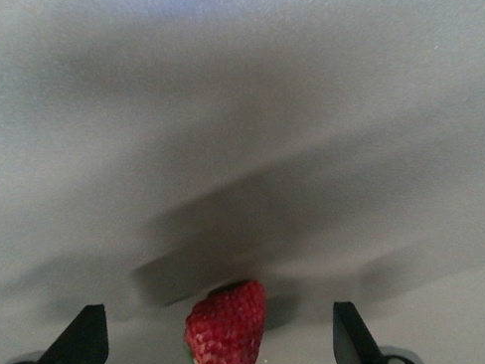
**Question:** What's the spacing between the jaw tips and the red strawberry seen at x=225, y=322?
**Answer:** I'd put it at 0.018m.

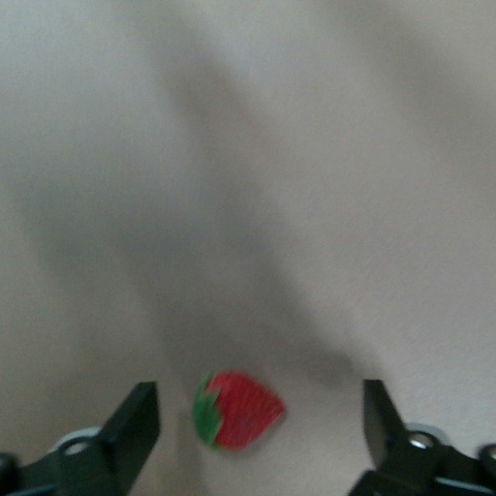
**Question:** What's the spacing between the jaw tips and the small red strawberry seen at x=236, y=408?
**Answer:** I'd put it at 0.019m.

